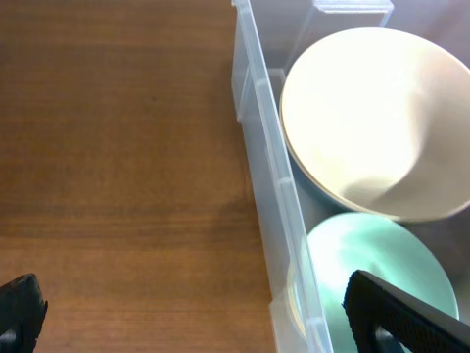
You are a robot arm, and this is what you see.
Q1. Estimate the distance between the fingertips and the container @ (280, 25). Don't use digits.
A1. Thirty-four centimetres.

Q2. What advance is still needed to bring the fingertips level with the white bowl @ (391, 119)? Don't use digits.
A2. Twenty-seven centimetres.

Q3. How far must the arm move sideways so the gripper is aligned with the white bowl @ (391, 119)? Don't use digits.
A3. Twenty-two centimetres right.

